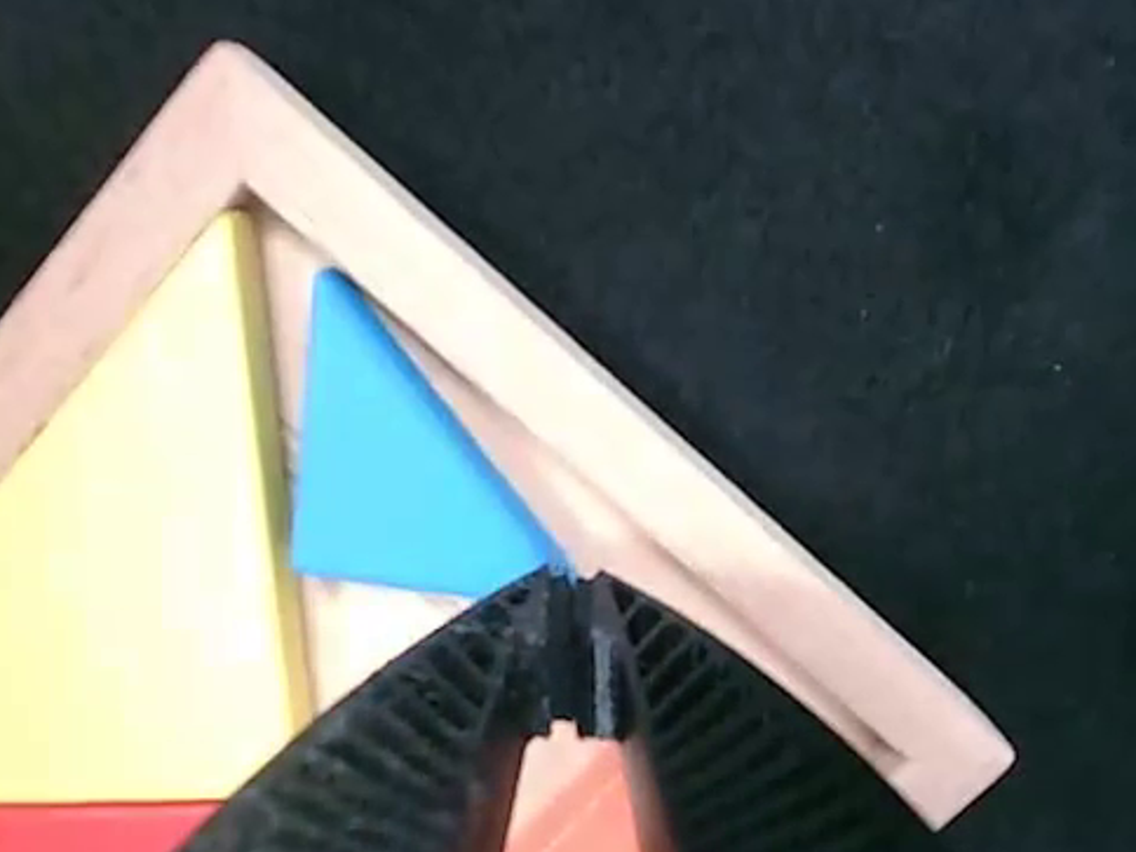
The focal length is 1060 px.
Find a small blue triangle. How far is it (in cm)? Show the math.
Location: (402, 501)
Opposite edges: (294, 534), (450, 414)
Apparent span = √((450 − 294)² + (534 − 414)²) = 197 px
True span ≈ 2.4 cm
Depth = focal length × true span / apparent span = 1060 × 2.4 / 197 = 12.9 cm
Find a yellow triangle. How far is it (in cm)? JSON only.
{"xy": [99, 641], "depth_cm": 13.0}
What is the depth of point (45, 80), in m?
0.122
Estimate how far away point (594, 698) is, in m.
0.114
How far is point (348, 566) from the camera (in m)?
0.128
